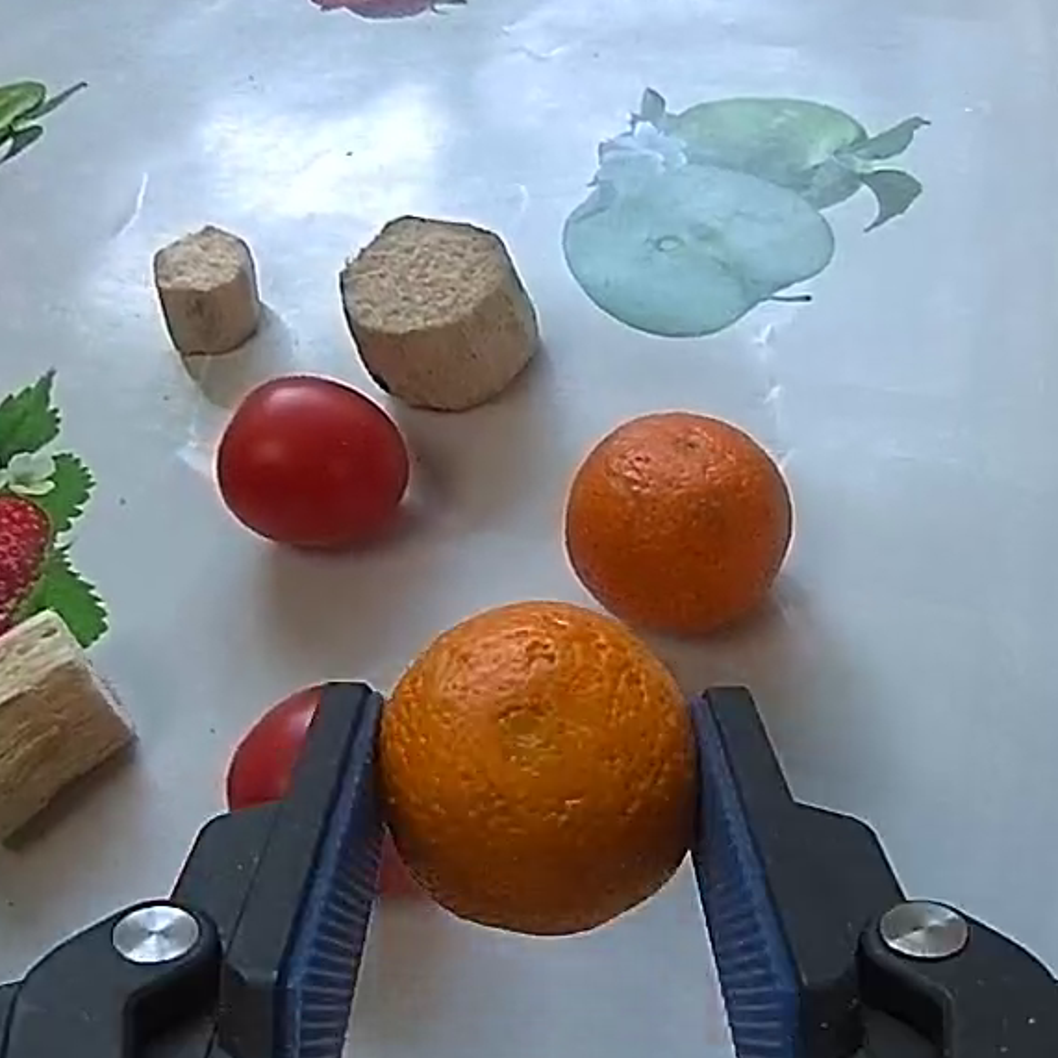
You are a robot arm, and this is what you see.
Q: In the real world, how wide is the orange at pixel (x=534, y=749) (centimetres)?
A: 3.1 cm
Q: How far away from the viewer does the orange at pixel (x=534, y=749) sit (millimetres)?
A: 103 mm
